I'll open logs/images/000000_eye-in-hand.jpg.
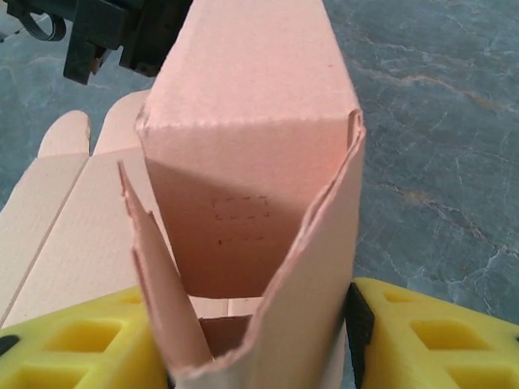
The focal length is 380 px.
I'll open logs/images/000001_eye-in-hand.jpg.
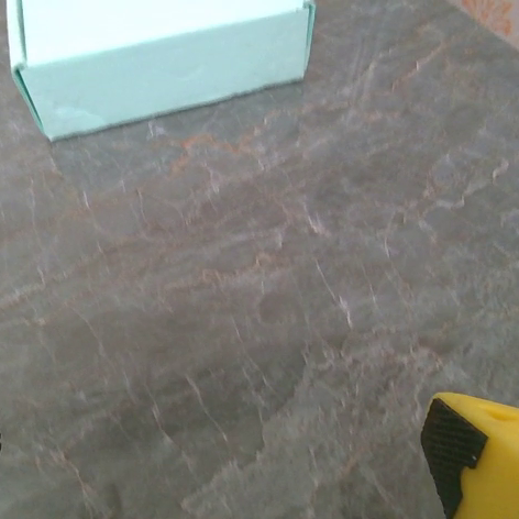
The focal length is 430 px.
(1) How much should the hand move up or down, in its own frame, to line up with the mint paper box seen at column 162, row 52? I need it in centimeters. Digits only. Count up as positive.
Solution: +6.8
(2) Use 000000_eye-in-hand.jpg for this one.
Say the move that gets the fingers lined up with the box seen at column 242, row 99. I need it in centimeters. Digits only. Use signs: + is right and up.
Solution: -0.5, +5.1
